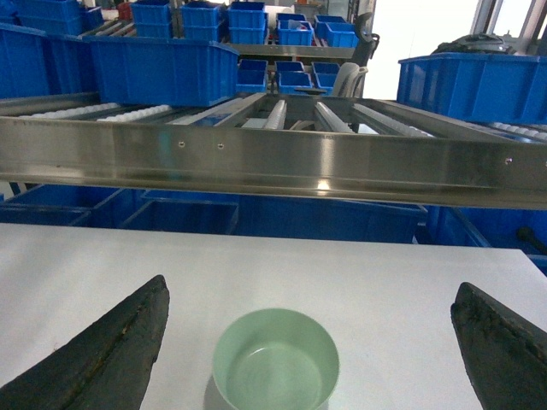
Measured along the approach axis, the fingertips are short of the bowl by 16.5 cm.
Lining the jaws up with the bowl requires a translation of 1.8 cm left and 25.3 cm down.
